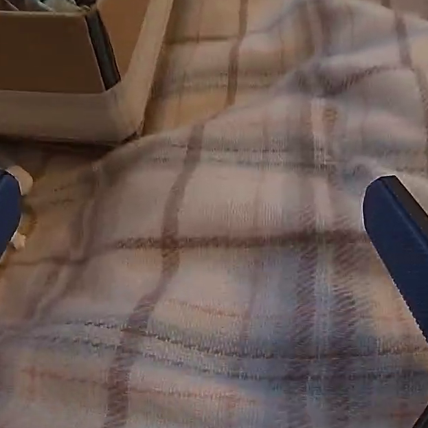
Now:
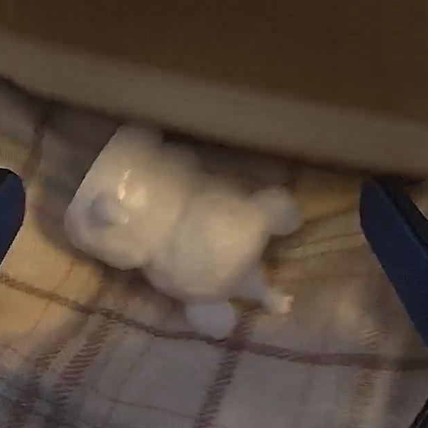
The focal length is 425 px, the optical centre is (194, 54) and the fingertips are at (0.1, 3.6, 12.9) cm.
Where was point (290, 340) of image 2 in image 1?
[32, 258]
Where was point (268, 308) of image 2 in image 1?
[15, 245]
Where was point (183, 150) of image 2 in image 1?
out of view
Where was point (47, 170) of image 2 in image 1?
out of view
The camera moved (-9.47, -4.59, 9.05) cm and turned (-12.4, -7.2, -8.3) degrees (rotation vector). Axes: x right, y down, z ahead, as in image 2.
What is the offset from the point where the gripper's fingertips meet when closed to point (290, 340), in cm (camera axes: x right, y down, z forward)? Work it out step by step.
Same point in image 1: (32, 258)
Lens distortion: too large to triangulate
Depth by eye ≈ 11.0 cm
Right of the camera ≈ 3.1 cm
Down from the camera ≈ 9.1 cm
Offset = (right, down, depth) - fingertips = (3.1, 9.1, 11.0) - (0.1, 3.6, 12.9) = (3.0, 5.5, -1.9) cm
Between the fingers? no
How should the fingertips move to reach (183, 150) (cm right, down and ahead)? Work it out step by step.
Same point in image 1: out of view, so can't triangulate
Depth by eye ≈ 13.8 cm
Right of the camera = (x - centre x) × depth / focal length = (183 - 194) × 13.8 / 425 = -0.4 cm
Down from the camera = (y - centre y) × depth / focal length = (150 - 54) × 13.8 / 425 = 3.1 cm
Offset = (right, down, depth) - fingertips = (-0.4, 3.1, 13.8) - (0.1, 3.6, 12.9) = (-0.5, -0.5, 0.9) cm
Between the fingers? maybe
